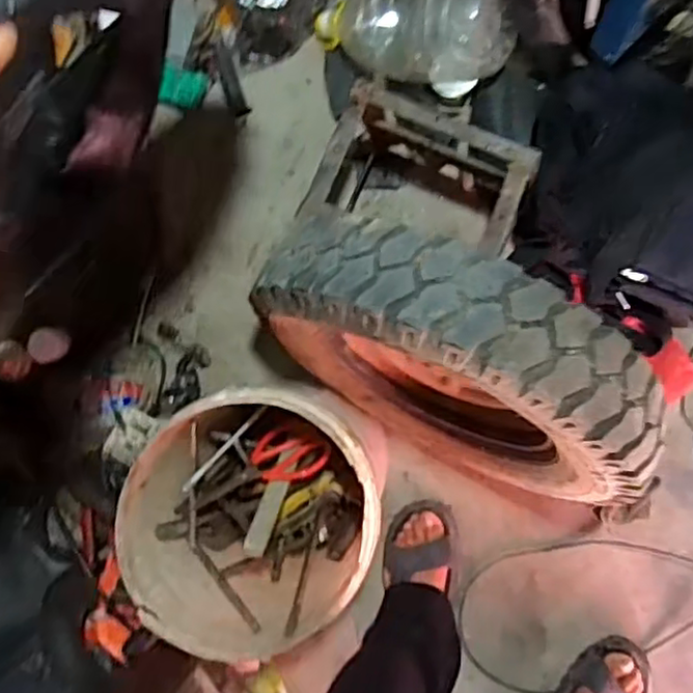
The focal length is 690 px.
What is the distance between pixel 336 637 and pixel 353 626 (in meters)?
0.037

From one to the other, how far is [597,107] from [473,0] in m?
0.247

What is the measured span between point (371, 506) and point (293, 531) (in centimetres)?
24.6

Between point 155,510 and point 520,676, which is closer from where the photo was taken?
point 155,510

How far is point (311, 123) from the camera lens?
1.165 meters

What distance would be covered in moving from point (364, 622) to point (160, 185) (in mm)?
807

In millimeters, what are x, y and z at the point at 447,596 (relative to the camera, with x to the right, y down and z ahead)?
(165, 382, 1169)

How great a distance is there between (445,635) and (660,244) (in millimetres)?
647

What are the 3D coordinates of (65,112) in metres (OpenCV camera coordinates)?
(-0.296, -0.250, 0.730)

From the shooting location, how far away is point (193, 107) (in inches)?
47.24

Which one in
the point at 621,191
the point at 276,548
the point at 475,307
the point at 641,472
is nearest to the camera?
the point at 475,307

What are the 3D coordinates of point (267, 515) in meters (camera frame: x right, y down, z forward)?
(-0.097, 0.206, 0.952)

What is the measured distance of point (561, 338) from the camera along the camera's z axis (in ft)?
2.139

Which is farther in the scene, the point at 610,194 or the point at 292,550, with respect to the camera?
the point at 292,550

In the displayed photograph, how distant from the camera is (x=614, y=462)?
2.346 ft

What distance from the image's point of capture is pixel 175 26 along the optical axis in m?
1.184

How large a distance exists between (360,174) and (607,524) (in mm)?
686

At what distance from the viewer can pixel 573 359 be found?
2.140 feet

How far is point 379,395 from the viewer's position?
1.074 metres

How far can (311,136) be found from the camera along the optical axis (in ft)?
3.842

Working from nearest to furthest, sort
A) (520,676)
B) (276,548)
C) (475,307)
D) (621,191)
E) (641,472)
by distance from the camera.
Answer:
1. (475,307)
2. (641,472)
3. (621,191)
4. (276,548)
5. (520,676)

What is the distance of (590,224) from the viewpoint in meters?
0.967

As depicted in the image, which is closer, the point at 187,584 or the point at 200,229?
the point at 187,584
